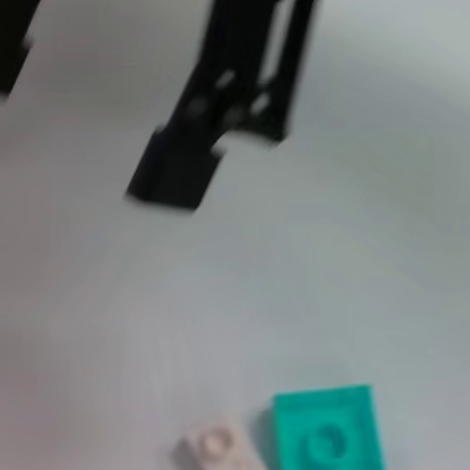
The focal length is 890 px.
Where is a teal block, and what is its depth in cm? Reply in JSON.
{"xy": [325, 442], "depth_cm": 27.6}
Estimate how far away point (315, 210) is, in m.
0.315
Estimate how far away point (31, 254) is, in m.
0.290
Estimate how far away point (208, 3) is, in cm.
34.2
